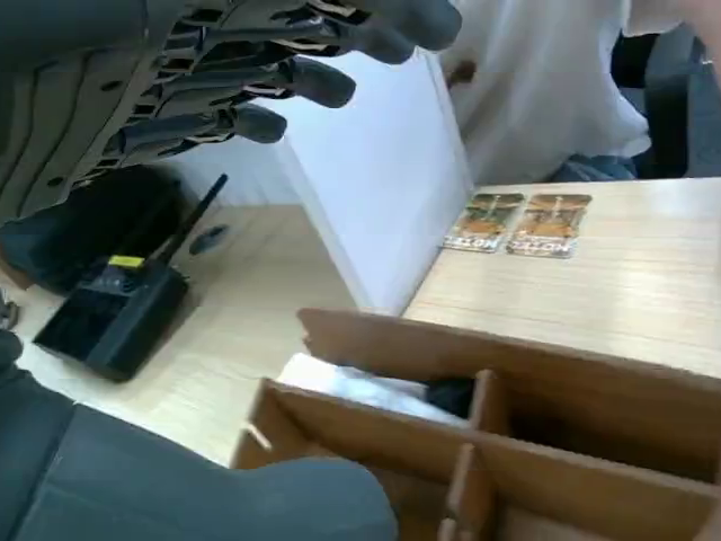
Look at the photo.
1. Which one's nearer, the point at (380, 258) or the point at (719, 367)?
The point at (719, 367)
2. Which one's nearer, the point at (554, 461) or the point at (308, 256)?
The point at (554, 461)
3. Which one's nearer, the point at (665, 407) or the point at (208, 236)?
The point at (665, 407)
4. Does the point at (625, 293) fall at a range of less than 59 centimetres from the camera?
Yes
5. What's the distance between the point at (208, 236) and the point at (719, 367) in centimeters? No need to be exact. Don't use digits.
Fifty-eight centimetres
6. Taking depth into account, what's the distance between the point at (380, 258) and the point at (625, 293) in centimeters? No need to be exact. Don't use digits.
Eighteen centimetres
